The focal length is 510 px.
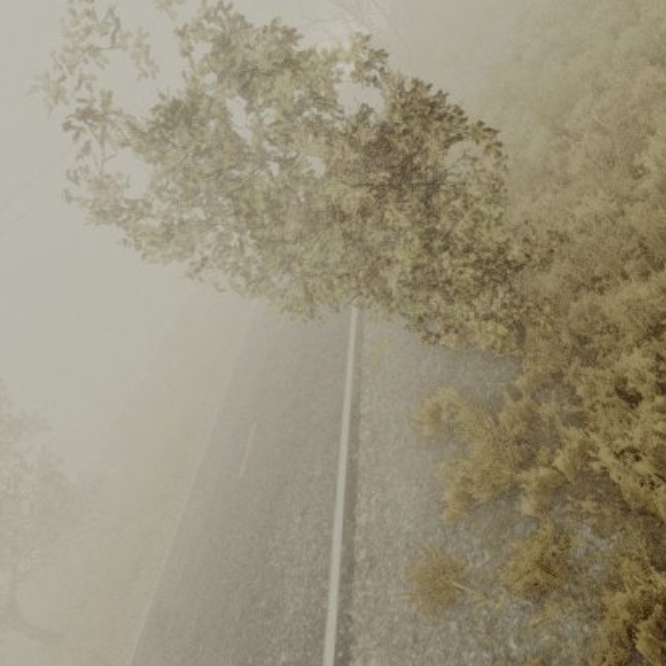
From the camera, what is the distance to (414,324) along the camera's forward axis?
22.1 ft

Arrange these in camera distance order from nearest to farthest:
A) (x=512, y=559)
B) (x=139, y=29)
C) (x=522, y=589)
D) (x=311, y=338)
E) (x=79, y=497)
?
(x=522, y=589)
(x=512, y=559)
(x=139, y=29)
(x=311, y=338)
(x=79, y=497)

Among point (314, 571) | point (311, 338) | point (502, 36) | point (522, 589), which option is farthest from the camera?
point (502, 36)

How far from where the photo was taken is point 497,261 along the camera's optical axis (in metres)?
5.23

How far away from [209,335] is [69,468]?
3085 centimetres

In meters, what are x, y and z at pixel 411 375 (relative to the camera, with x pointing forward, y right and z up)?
(8.28, 1.29, -0.64)

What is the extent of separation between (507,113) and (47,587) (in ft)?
81.7

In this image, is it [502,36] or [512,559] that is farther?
[502,36]

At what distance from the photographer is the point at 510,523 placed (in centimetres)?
518

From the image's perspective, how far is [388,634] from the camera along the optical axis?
591 centimetres

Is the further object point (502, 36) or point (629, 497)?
point (502, 36)

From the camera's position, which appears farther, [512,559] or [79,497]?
[79,497]

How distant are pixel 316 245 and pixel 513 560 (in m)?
4.50

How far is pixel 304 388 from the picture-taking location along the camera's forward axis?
11329 mm

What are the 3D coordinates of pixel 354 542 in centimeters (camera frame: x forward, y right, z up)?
(722, 33, -276)

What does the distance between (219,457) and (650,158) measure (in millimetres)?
11791

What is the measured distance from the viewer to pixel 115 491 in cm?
2411

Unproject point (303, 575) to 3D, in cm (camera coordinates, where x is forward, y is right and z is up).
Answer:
(763, -36, -332)

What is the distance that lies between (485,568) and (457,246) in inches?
126
